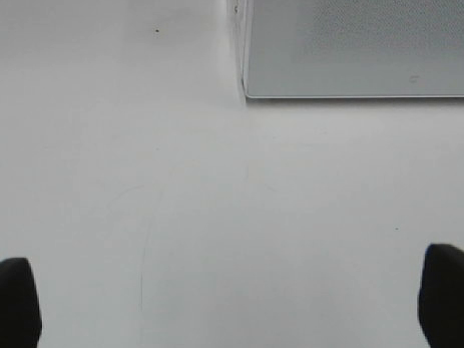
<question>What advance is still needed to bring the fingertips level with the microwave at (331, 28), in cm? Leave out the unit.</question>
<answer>38.5</answer>
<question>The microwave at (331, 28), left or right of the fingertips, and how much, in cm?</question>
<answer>right: 10.1</answer>
